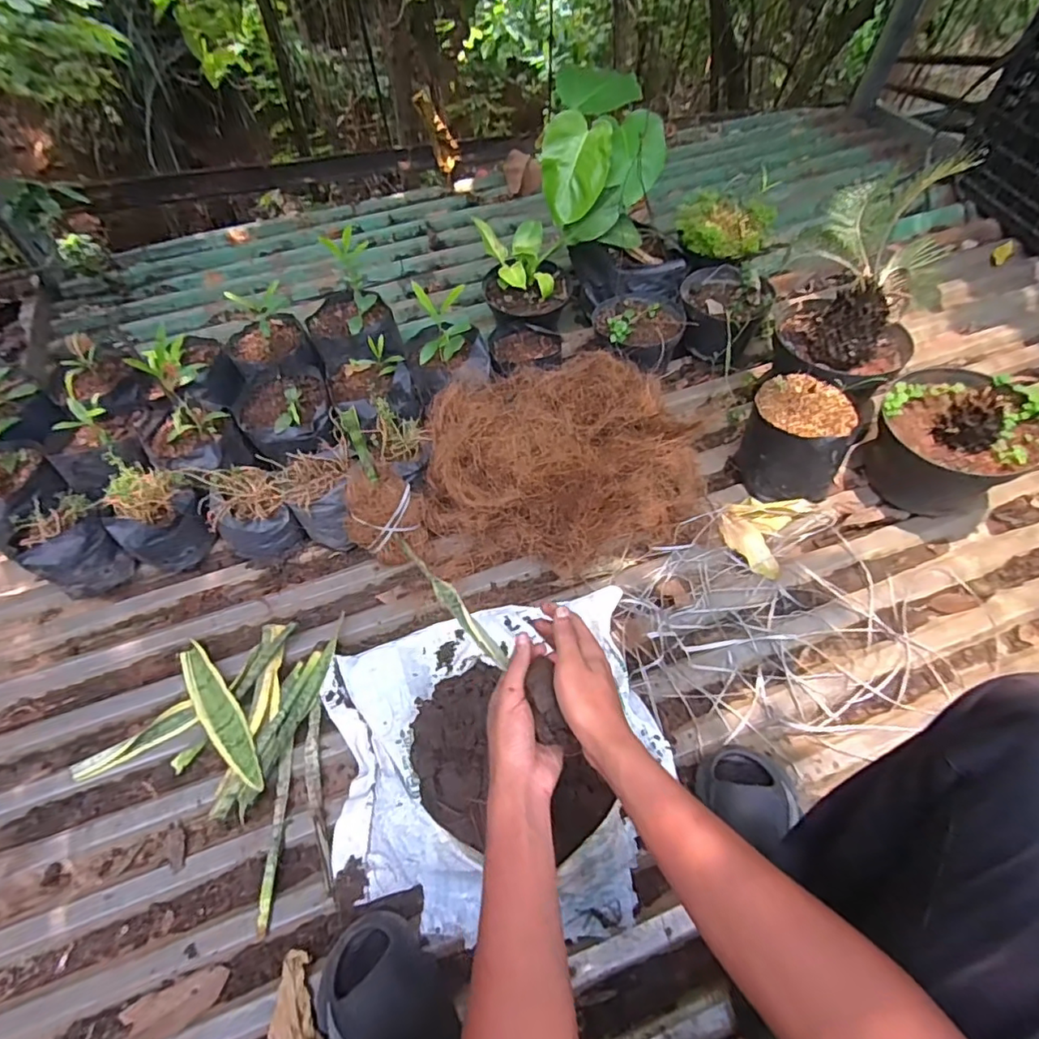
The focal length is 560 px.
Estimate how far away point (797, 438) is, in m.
0.841
